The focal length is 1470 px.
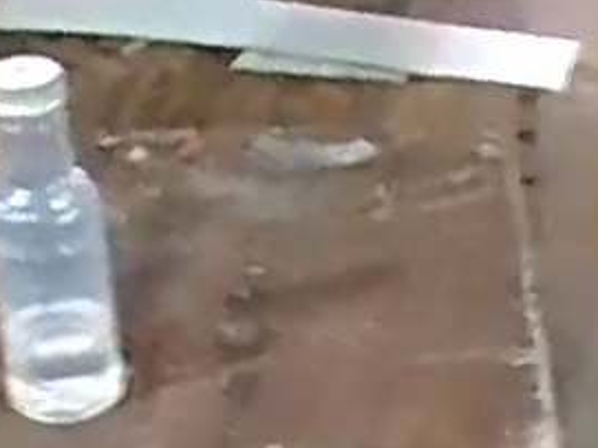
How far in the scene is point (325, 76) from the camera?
2604mm

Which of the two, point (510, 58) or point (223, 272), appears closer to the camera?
point (223, 272)

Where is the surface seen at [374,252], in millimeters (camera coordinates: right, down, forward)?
(57, 22, 1110)

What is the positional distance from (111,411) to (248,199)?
26.8 cm

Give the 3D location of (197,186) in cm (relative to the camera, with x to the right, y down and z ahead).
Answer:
(-7.6, -2.8, 110.4)

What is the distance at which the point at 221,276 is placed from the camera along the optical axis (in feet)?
3.24

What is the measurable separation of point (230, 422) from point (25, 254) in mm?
171

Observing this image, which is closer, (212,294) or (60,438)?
(60,438)

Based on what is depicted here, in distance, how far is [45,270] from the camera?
33.30 inches

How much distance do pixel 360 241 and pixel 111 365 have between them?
27.5 cm

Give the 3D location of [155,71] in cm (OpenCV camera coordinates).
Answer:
(-27.2, -28.9, 281.2)

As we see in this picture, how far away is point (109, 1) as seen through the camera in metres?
2.77

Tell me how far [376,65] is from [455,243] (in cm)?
152.3

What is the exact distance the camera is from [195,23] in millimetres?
2730

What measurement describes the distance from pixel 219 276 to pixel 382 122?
1743 millimetres

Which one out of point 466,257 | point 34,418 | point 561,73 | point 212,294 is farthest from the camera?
point 561,73

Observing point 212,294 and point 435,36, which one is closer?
point 212,294

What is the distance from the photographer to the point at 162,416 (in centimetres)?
89.1

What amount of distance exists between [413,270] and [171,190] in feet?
0.63

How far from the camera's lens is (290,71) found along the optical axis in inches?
103.78

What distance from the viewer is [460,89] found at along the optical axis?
2.55 m

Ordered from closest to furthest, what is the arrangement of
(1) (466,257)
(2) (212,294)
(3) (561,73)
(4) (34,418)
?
(4) (34,418) → (2) (212,294) → (1) (466,257) → (3) (561,73)

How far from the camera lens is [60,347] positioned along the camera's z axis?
866 millimetres
